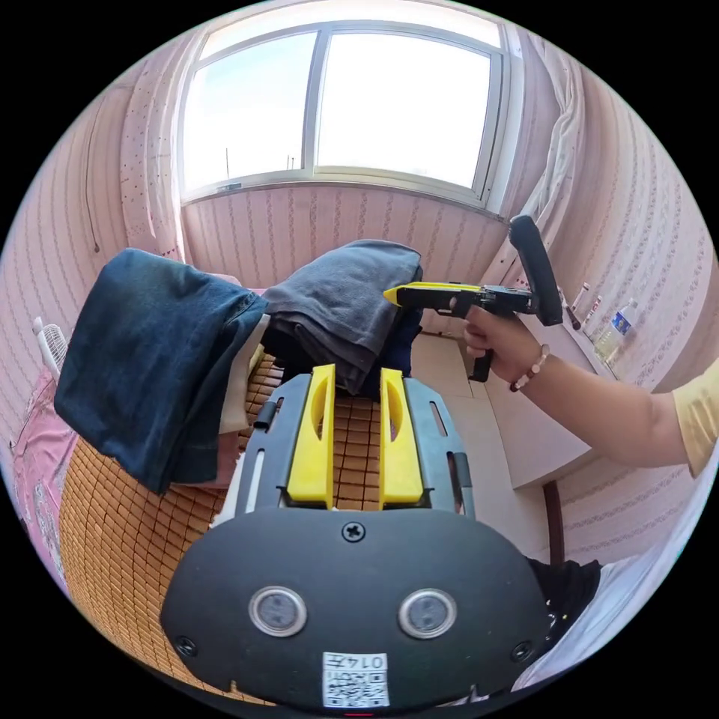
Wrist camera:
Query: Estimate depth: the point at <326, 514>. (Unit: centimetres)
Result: 5 centimetres.
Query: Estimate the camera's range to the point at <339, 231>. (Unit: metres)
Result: 1.03 metres.
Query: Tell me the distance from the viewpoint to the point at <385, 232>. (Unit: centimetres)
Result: 101 centimetres.
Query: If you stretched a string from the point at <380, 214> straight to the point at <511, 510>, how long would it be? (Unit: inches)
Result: 65 inches.
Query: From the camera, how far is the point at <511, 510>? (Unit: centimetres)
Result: 74 centimetres.
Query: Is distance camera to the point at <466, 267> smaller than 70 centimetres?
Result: No.
